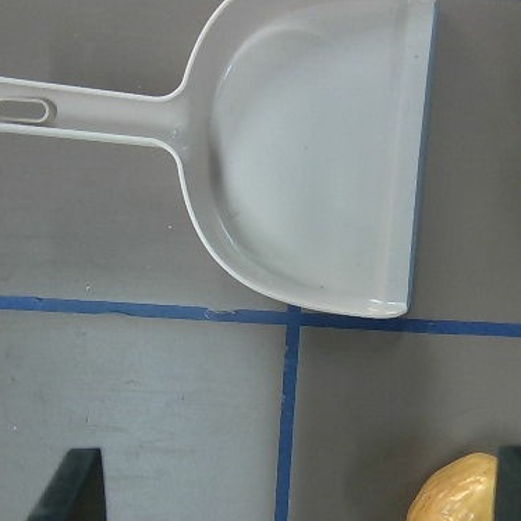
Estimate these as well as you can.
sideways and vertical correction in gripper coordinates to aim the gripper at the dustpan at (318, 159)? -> Right 28 millimeters / up 79 millimeters.
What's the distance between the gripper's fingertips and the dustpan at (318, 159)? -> Roughly 336 millimeters.
